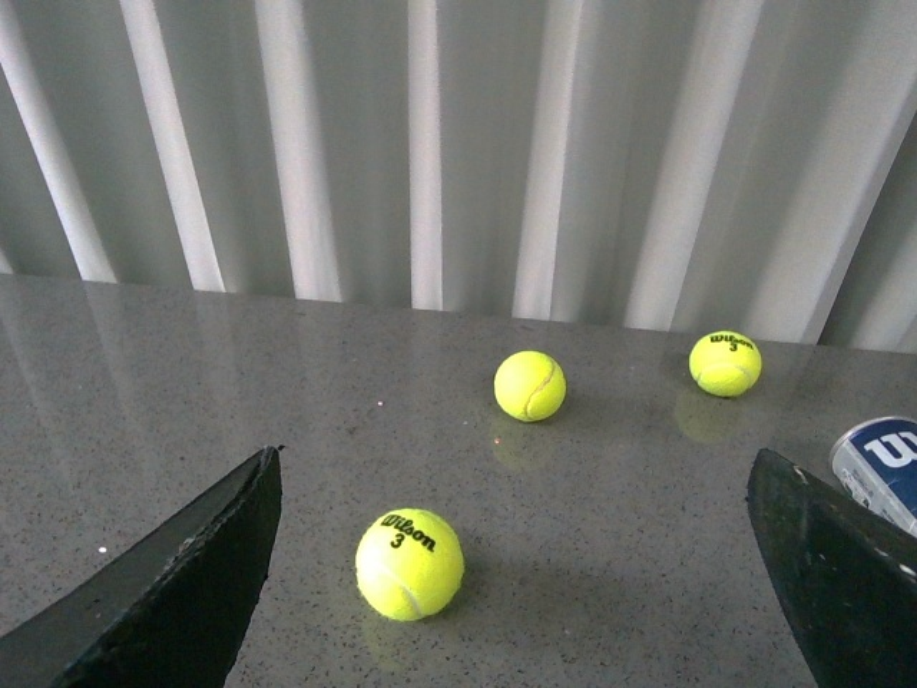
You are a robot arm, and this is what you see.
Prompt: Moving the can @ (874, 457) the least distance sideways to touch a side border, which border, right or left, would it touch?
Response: right

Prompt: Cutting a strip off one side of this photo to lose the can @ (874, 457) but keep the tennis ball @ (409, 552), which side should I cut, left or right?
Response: right

